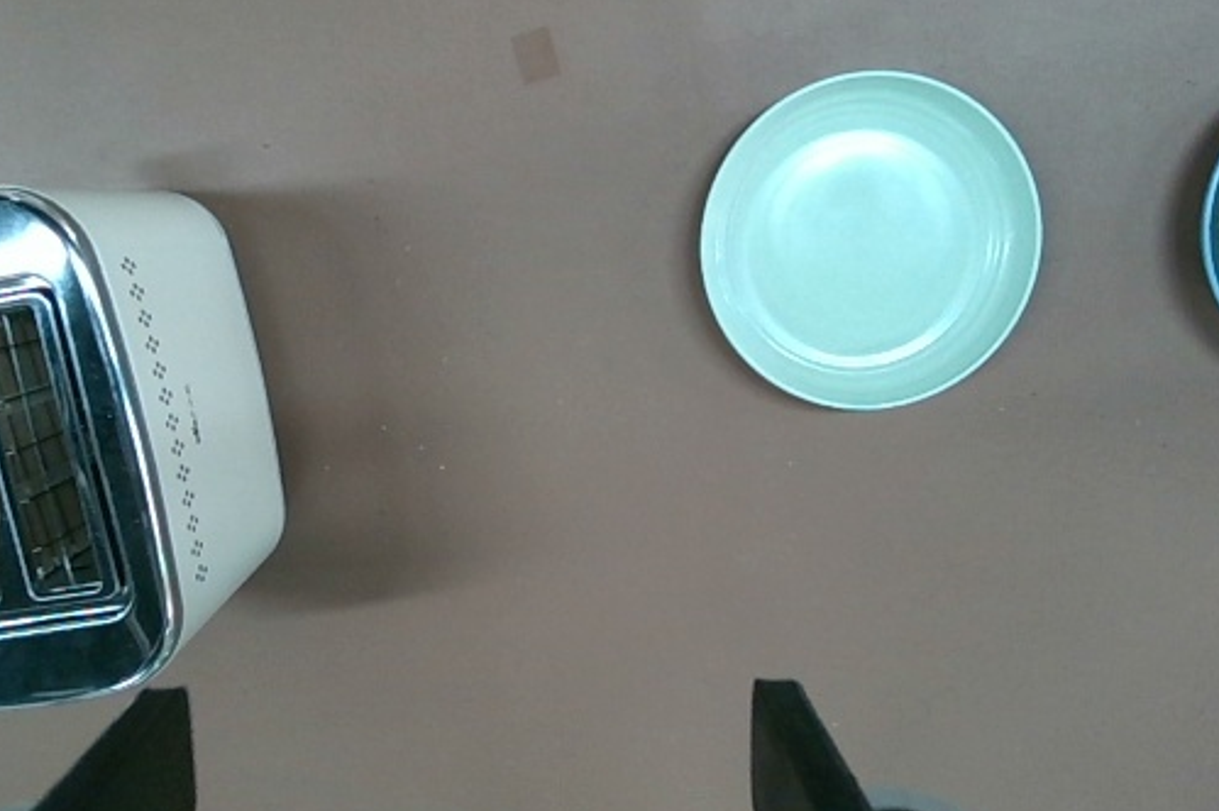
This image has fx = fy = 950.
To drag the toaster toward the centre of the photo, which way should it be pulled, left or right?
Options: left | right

right

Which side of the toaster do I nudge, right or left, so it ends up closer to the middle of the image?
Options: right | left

left

